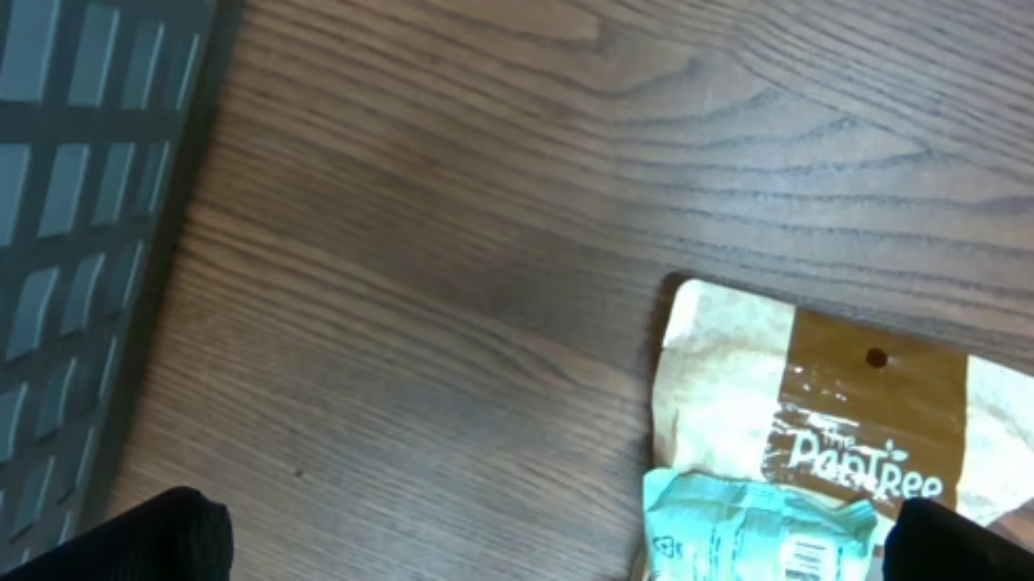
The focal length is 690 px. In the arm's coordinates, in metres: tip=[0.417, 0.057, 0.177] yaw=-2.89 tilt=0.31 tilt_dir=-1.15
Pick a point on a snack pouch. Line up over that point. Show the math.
Snack pouch: pixel (763, 552)
Where the gripper would land: (570, 304)
Error right in the image ≈ 0.069 m
Error up in the image ≈ -0.078 m
Image right, in the arm's axes = (cos(yaw), sin(yaw)) = (cos(-2.89), sin(-2.89)) = (-0.969, -0.249)
Image up, in the arm's axes = (-sin(yaw), cos(yaw)) = (0.249, -0.969)
Move = error right * image right + error up * image up = 0.069 * (-0.969, -0.249) + (-0.078) * (0.249, -0.969) = (-0.086, 0.058) m
New position = tip + move = (0.417, 0.057) + (-0.086, 0.058) = (0.331, 0.115) m
Length of the move = sqrt((-0.086)^2 + 0.058^2) = 0.104 m
Already lined up (within 0.02 m)? 0.104 >= 0.02, so no
